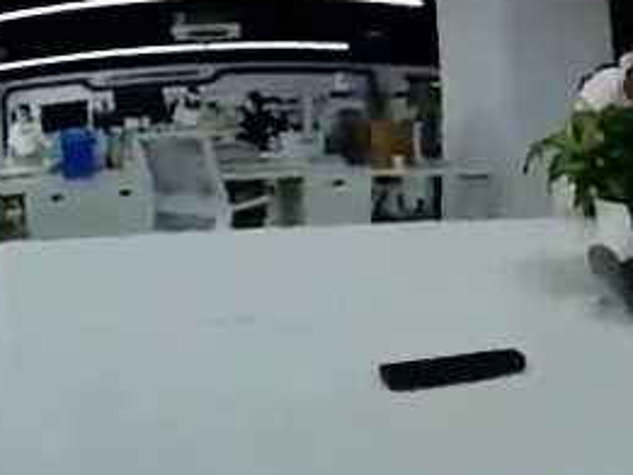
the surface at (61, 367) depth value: 45.8 centimeters
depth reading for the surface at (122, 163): 315.1 centimeters
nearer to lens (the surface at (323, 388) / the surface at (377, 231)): the surface at (323, 388)
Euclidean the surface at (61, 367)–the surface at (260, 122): 394.6 centimeters
